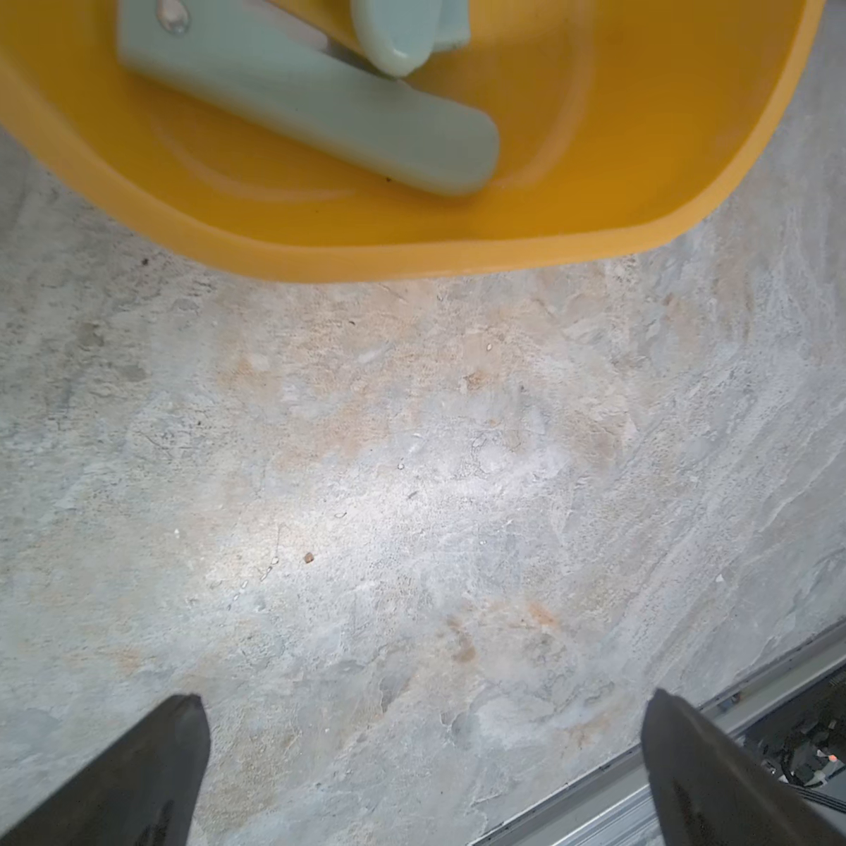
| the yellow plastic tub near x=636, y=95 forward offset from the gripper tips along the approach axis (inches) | 3.8 |
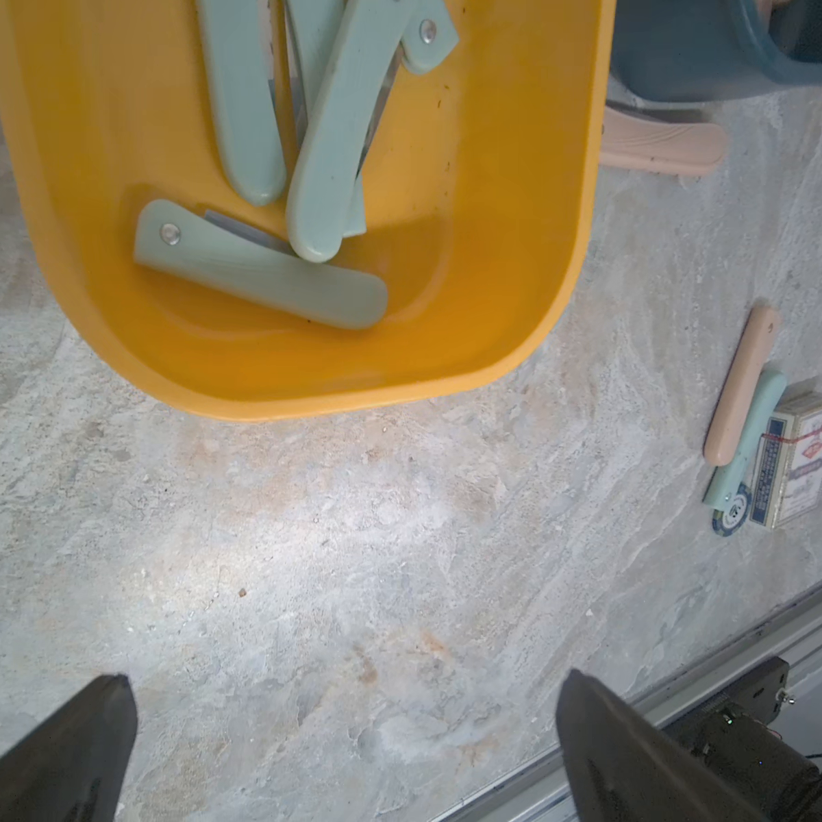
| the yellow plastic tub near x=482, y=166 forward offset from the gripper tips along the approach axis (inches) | 5.7 |
